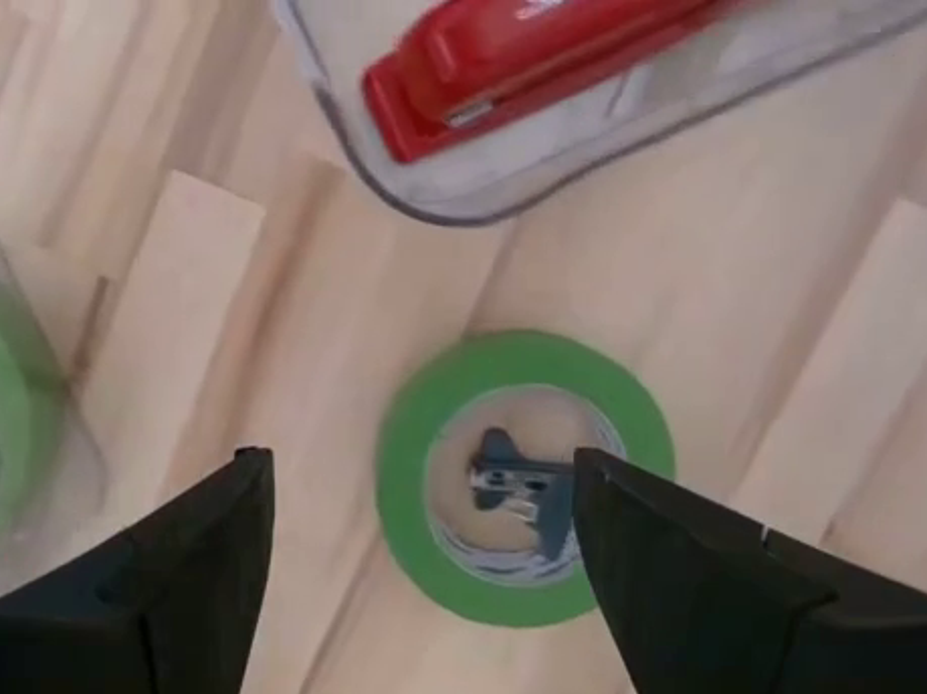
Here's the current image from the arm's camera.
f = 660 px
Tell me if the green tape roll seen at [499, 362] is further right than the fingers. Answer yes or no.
yes
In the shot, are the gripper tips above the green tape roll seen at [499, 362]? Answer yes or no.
no
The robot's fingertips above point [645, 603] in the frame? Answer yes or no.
yes
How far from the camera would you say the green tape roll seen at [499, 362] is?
24.8 cm
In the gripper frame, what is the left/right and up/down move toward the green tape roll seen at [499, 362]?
3.9 cm to the right, 2.7 cm down
